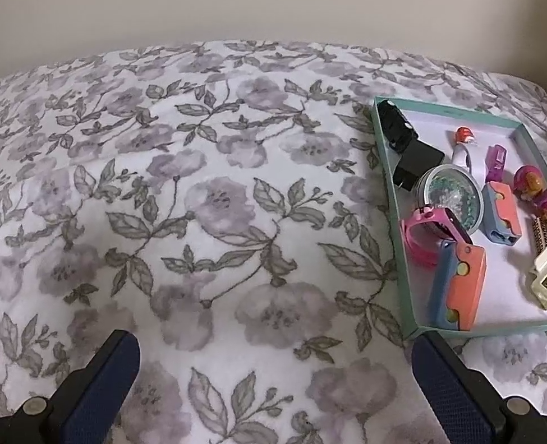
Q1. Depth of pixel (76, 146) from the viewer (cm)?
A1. Looks like 40.5 centimetres.

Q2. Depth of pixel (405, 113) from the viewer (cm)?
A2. Looks like 40.8 centimetres.

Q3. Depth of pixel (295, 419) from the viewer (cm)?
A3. Looks like 21.7 centimetres.

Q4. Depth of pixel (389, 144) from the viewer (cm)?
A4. Looks like 37.7 centimetres.

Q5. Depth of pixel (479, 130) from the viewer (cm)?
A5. Looks like 40.5 centimetres.

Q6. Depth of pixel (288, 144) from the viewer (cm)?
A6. Looks like 38.8 centimetres.

